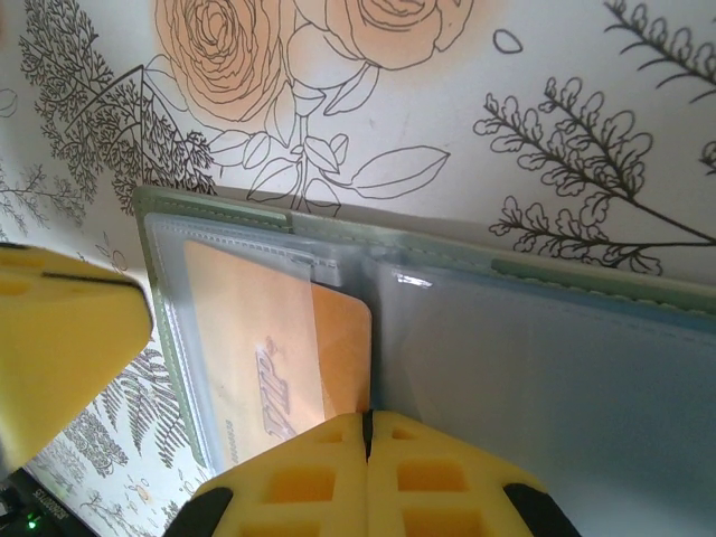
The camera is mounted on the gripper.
The camera is separated from the point at x=699, y=94 by 54mm.
The camera is separated from the point at x=565, y=275 by 69mm.
The camera is separated from the point at x=434, y=26 by 67mm.
The camera is separated from the point at x=578, y=308 by 66mm.
The camera is separated from the point at x=302, y=214 by 94mm.
The camera is separated from the point at x=404, y=433 by 80mm.
The distance from the point at x=565, y=275 to the point at x=699, y=94 is 29mm.
The camera sees the point at x=423, y=186 at a depth of 78mm.
